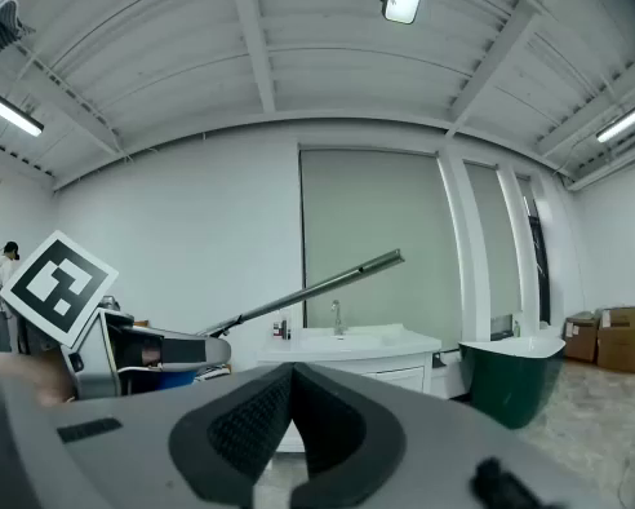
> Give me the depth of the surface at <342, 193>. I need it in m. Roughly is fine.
1.86 m
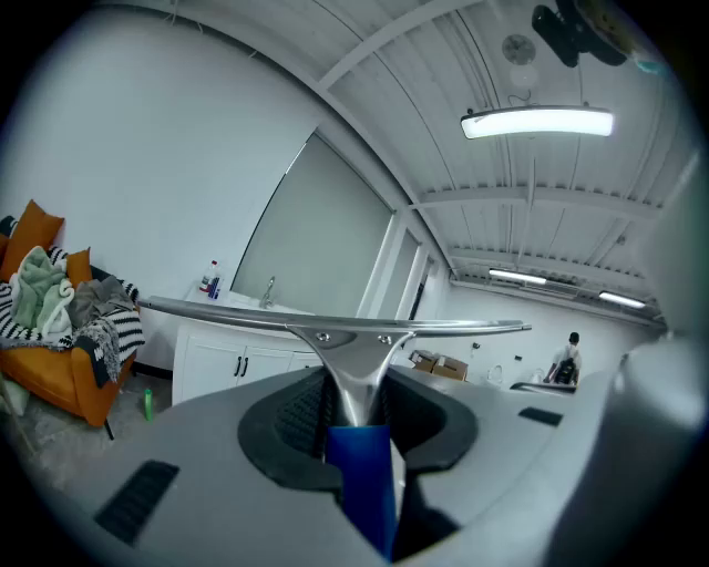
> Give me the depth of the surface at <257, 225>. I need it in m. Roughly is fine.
1.27 m
